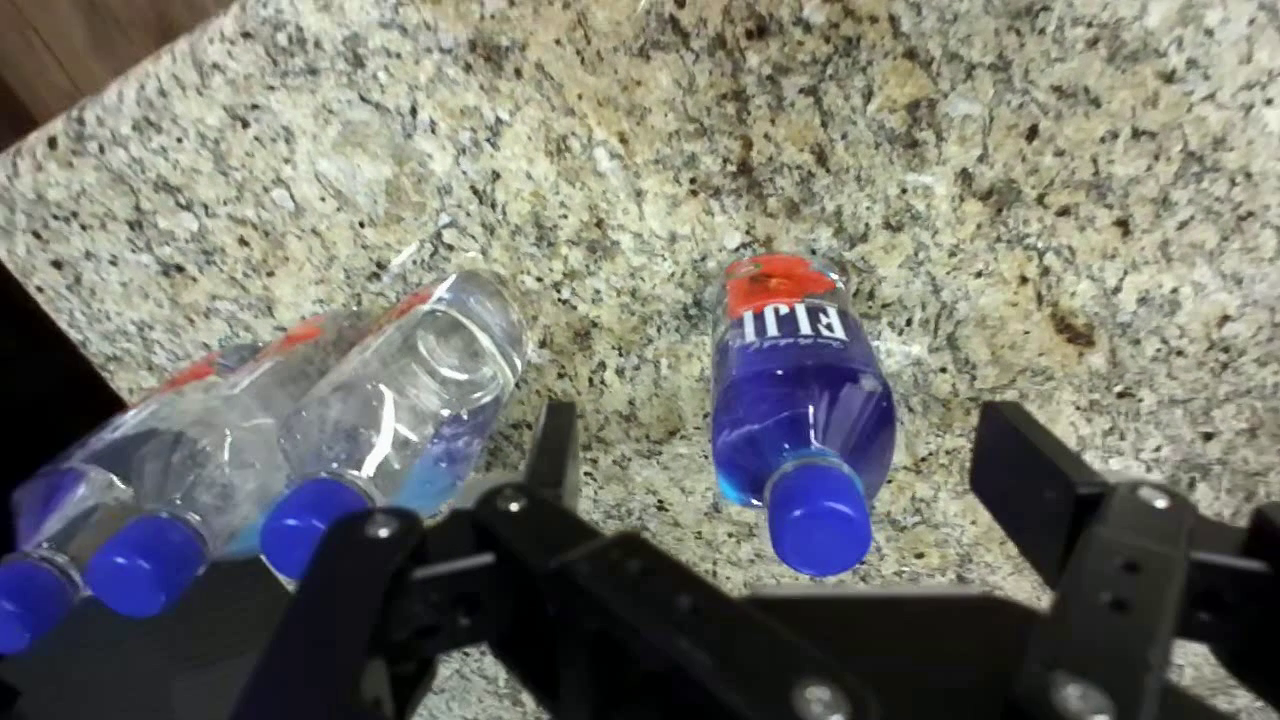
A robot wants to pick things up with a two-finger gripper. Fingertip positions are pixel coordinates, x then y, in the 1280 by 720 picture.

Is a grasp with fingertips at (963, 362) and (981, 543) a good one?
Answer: No

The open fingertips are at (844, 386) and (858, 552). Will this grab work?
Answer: Yes

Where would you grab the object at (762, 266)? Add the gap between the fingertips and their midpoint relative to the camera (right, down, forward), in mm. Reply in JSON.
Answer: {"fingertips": [[699, 473], [923, 462]], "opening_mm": 72, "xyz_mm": [54, 35, 240]}

